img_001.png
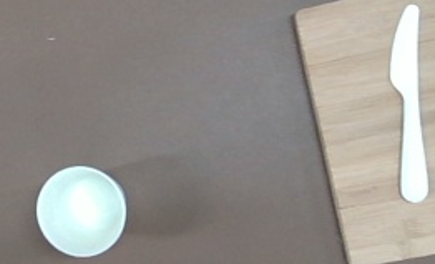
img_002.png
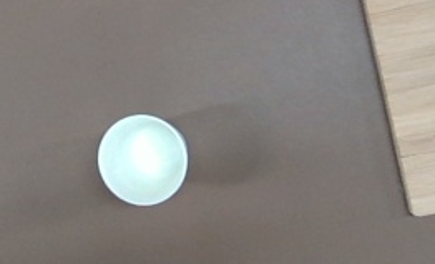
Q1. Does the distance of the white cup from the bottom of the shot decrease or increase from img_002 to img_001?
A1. decrease

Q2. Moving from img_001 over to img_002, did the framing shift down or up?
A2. down

